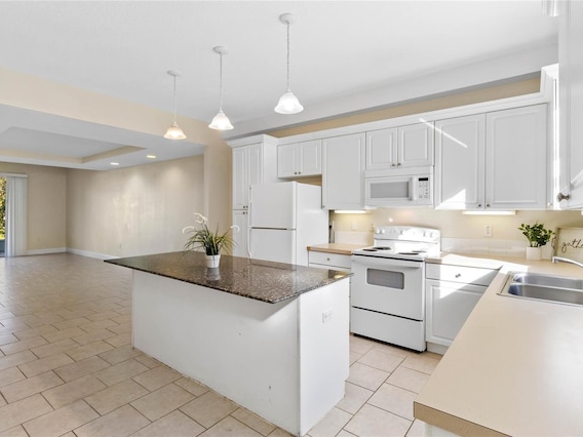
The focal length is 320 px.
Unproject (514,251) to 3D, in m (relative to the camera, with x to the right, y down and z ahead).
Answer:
(2.14, 0.32, 3.05)

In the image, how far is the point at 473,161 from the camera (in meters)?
2.96

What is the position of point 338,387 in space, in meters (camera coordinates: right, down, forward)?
(0.33, 1.19, 2.28)

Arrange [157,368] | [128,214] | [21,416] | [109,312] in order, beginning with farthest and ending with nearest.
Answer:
1. [128,214]
2. [109,312]
3. [157,368]
4. [21,416]

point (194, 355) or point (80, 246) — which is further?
point (80, 246)

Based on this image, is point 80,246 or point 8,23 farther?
point 80,246

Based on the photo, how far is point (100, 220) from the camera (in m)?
9.16

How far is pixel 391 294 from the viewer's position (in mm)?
3131

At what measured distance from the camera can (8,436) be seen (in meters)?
2.00

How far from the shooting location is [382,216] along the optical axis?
385 centimetres

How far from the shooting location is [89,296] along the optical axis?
514cm

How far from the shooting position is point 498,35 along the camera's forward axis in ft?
8.47

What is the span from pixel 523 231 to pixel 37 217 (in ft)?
38.4

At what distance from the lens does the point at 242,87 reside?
373 cm

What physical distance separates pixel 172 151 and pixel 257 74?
295 cm

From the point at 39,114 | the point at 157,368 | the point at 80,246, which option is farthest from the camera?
the point at 80,246

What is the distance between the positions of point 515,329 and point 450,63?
2714 mm

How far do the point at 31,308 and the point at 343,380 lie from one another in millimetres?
4501

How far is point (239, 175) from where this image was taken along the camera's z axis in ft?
15.1

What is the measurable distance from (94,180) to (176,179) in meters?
3.91

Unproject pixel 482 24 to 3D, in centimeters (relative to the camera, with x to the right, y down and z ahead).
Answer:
(147, -150, 245)

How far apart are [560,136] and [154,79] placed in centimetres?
361
